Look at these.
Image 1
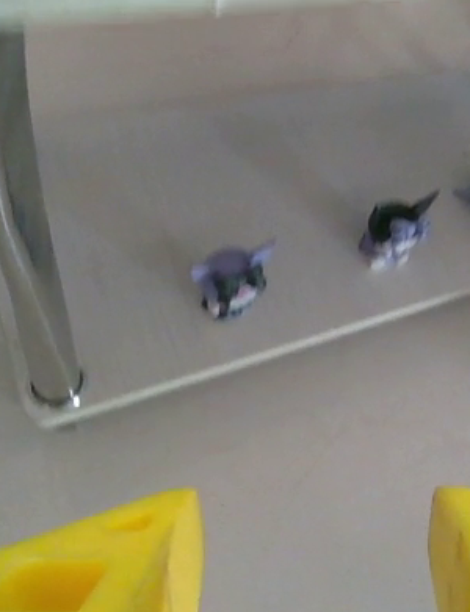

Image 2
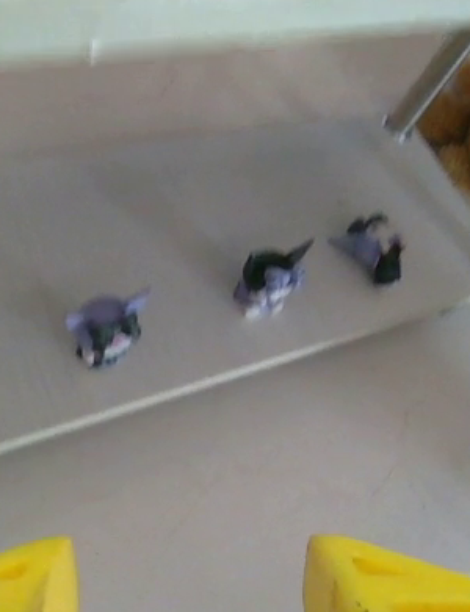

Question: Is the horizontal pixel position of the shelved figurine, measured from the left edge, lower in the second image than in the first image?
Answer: yes

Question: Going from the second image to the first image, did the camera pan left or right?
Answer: left

